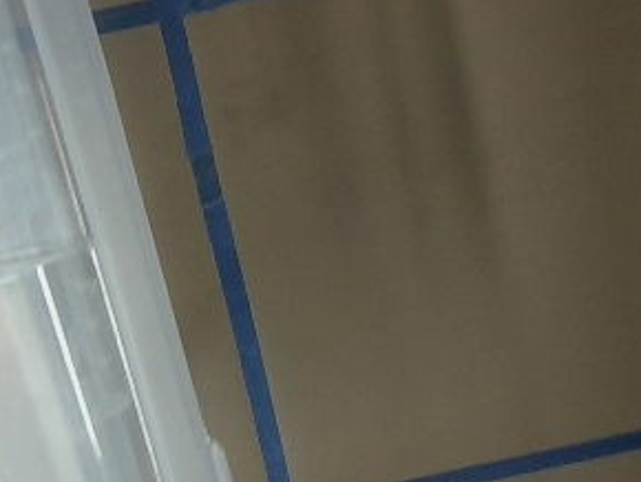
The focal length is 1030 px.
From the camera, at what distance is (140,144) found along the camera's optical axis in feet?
1.42

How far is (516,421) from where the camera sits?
478mm

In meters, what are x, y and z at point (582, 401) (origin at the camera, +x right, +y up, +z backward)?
(0.121, -0.074, -0.478)

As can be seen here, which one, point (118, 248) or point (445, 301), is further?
point (445, 301)

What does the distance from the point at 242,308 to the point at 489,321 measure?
0.11 metres

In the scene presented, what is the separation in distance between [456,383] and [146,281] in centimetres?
23.7

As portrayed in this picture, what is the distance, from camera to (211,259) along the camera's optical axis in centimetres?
44.7

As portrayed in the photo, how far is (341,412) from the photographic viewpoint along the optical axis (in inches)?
18.55

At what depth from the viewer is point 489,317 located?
1.520 feet

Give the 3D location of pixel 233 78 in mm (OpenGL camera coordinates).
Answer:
(-36, 68, -427)

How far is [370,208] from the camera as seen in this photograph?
44.6 cm

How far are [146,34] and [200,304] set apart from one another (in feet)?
0.39

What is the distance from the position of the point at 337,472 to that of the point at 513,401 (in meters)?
0.09

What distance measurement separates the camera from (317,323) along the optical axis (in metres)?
0.46

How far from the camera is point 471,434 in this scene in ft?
1.57

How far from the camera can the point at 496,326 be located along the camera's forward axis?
465 millimetres

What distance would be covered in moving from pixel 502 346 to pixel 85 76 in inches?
10.54

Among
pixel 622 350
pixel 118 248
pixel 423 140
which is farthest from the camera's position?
pixel 622 350

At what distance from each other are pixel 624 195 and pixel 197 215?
186mm

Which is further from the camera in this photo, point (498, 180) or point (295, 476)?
point (295, 476)

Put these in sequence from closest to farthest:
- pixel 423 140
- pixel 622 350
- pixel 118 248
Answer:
pixel 118 248, pixel 423 140, pixel 622 350

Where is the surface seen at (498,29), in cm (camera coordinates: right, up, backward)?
(7.4, 8.8, -42.9)
